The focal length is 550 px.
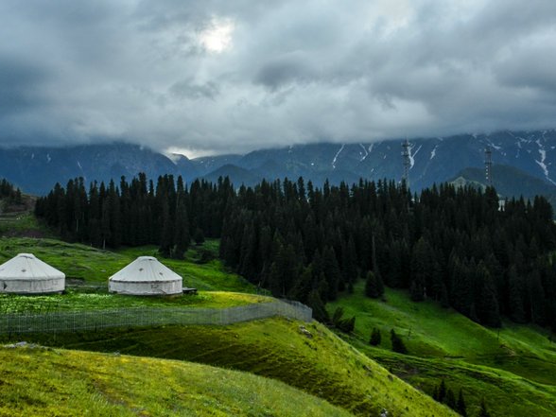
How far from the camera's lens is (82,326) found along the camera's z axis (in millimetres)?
49459

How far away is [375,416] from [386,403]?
3.67 m

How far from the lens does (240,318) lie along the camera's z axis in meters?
57.9

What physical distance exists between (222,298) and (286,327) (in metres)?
12.5

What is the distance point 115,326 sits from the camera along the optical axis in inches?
1988

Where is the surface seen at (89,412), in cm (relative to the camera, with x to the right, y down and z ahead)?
(-847, 918, 2424)

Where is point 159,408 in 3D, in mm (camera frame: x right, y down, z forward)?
(-6109, 10267, 27891)

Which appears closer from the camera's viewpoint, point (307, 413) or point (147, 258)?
point (307, 413)

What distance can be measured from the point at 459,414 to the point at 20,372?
51.7 meters

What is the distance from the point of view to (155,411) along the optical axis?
27.1m

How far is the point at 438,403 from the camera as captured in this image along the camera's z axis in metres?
62.3

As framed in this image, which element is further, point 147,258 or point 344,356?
point 147,258

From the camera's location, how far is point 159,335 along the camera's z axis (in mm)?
50852

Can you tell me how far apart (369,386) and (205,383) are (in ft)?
71.4

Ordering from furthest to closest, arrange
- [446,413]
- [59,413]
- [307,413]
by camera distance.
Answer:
[446,413]
[307,413]
[59,413]

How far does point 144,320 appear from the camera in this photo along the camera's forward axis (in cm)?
5232

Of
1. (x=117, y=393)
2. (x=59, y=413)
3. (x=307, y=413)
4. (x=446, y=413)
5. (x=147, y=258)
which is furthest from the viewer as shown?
(x=147, y=258)

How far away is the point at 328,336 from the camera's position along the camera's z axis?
64.6 m

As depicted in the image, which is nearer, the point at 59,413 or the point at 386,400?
the point at 59,413

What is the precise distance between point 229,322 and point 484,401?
39319mm

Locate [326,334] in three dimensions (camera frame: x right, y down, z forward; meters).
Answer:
(5.73, 14.93, 64.98)

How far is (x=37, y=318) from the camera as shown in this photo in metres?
47.6

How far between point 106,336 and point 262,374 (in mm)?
14461
